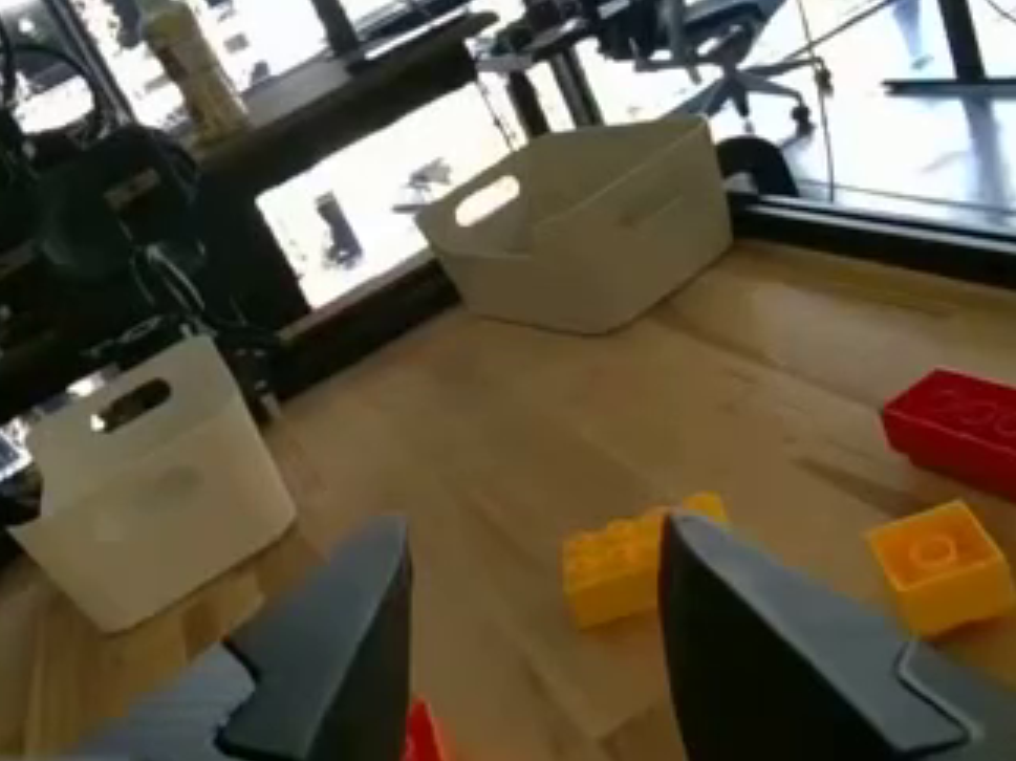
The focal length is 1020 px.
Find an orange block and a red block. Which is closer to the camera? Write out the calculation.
Orange block: pixel (945, 564), depth ~ 30.3 cm
Red block: pixel (1008, 438), depth ~ 33.9 cm
Comparison: 30.3 < 33.9
Closer: orange block
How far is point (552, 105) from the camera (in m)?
2.887
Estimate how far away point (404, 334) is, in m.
0.767
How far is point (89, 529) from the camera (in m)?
0.518
